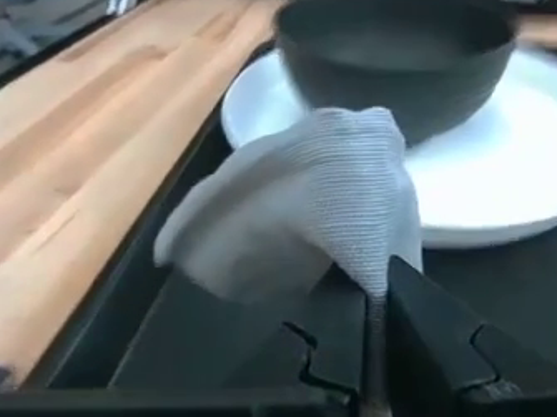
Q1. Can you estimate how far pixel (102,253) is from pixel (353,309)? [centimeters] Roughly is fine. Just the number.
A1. 24

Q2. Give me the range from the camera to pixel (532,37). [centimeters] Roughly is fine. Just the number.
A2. 52

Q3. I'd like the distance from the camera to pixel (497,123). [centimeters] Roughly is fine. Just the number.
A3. 37

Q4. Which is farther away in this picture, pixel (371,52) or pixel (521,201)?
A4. pixel (371,52)

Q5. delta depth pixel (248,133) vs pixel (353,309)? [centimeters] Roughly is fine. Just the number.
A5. 27

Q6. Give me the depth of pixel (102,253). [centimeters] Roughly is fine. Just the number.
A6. 30

